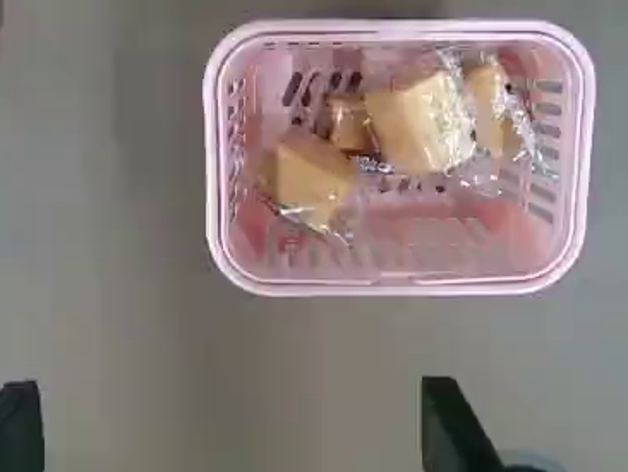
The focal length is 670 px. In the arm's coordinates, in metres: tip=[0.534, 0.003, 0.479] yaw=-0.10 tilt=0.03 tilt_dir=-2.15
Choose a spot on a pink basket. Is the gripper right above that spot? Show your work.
Pink basket: at (433, 241)
Spot straight below the gripper: (270, 150)
Offset right in the picture ≈ 0.139 m
Offset up in the picture ≈ -0.085 m
Picture right, in the arm's axes = (cos(yaw), sin(yaw)) = (cos(-0.10), sin(-0.10)) = (0.995, -0.100)
Picture up, in the arm's axes = (-sin(yaw), cos(yaw)) = (0.100, 0.995)
Move = offset right × picture right + offset up × picture up = 0.139 × (0.995, -0.100) + (-0.085) × (0.100, 0.995) = (0.130, -0.098) m
Goal = tip + move = (0.534, 0.003) + (0.130, -0.098) = (0.664, -0.095) m
Length of the move = √(0.130² + (-0.098)²) = 0.163 m
Lined up (within 0.02 m)? 0.163 ≥ 0.02, so no
